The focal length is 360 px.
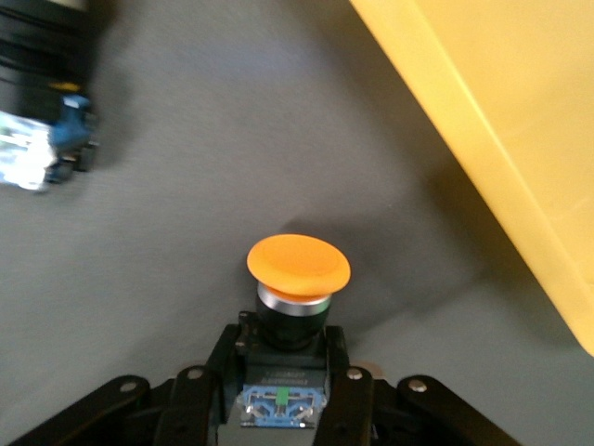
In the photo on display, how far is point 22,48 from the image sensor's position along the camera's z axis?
10.8 centimetres

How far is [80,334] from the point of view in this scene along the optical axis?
172 millimetres

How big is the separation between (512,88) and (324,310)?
0.116 meters

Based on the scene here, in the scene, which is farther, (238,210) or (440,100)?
(238,210)

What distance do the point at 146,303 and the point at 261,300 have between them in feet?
0.224

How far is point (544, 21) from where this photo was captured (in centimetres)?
13.5

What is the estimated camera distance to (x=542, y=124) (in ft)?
0.488

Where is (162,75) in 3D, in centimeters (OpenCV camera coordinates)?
(-5.2, -5.7, 13.6)

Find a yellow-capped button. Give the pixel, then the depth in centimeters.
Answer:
(297, 280), 12.3 centimeters

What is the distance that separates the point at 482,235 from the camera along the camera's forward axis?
167 mm

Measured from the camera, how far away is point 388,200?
158 mm

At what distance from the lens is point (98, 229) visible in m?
0.155

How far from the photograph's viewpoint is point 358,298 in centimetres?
17.5

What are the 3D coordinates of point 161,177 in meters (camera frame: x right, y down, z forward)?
(-0.058, -0.019, 0.149)

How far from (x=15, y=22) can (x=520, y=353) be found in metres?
0.257

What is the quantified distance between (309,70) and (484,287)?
132 mm

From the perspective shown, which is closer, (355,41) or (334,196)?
(355,41)

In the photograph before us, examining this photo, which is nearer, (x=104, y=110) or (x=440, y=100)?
(x=440, y=100)
